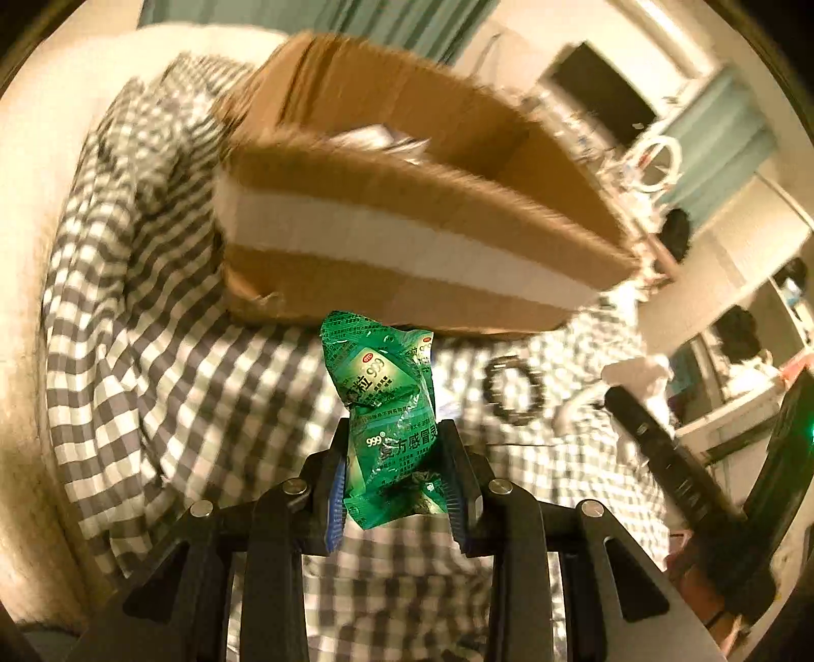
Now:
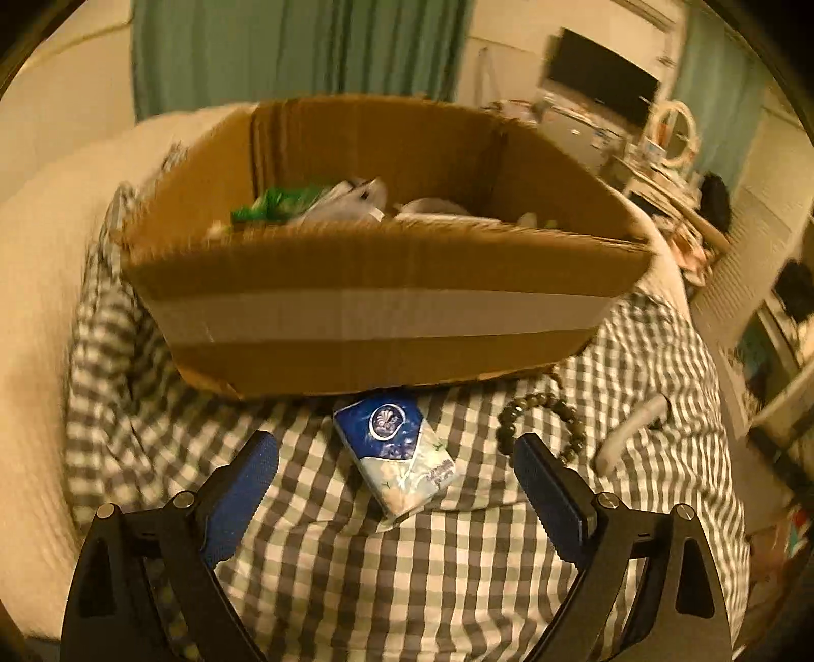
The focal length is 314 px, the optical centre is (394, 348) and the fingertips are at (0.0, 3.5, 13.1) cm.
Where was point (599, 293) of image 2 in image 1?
[586, 281]
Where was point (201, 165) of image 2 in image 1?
[273, 76]
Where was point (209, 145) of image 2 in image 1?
[280, 60]
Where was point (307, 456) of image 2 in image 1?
[321, 383]
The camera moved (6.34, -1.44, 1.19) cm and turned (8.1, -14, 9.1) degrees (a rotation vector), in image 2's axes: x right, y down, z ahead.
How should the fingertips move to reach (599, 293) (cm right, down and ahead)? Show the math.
Match in image 1: (586, 281)
Lens distortion: too large to triangulate
Estimated depth ≈ 14.5 cm
Right of the camera ≈ 11.3 cm
Down from the camera ≈ -3.1 cm
Offset = (right, down, depth) - fingertips = (11.3, -3.1, 14.5) - (0.0, 3.5, 13.1) = (11.3, -6.6, 1.4) cm
Between the fingers? no
